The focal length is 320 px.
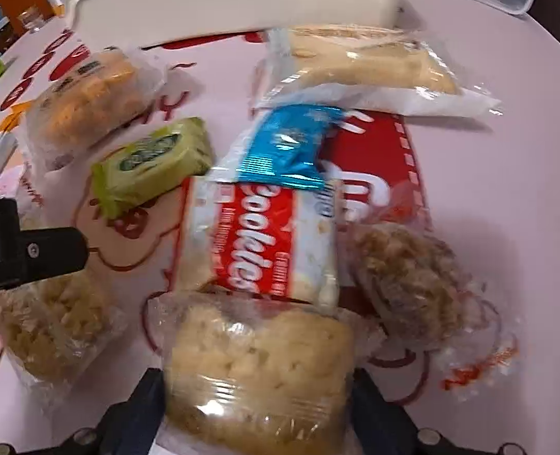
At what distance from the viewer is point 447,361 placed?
118mm

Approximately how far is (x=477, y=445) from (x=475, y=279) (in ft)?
0.264

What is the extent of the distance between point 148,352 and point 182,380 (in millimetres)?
39

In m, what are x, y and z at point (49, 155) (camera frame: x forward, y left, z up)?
(0.167, 0.150, 0.057)

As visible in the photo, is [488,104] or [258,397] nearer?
[258,397]

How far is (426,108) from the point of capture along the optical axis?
16.8 cm

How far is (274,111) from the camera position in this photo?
0.537 ft

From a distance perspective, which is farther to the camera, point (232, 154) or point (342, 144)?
point (342, 144)

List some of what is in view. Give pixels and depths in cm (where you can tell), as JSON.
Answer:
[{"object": "desk", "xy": [540, 182]}, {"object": "puffed-rice pack", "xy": [260, 379], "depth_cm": 9.2}]

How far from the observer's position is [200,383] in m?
0.094

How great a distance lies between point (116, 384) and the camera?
4.66 inches

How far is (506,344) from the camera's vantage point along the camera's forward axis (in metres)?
0.118

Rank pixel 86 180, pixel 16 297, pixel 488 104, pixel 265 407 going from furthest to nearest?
pixel 86 180 > pixel 488 104 > pixel 16 297 > pixel 265 407

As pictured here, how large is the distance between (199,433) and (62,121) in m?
0.198

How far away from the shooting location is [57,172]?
188 mm

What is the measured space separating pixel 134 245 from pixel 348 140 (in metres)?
0.132

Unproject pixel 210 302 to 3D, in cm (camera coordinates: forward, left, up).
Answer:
(11.2, 2.5, -2.7)

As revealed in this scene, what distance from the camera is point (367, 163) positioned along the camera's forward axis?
0.555 feet
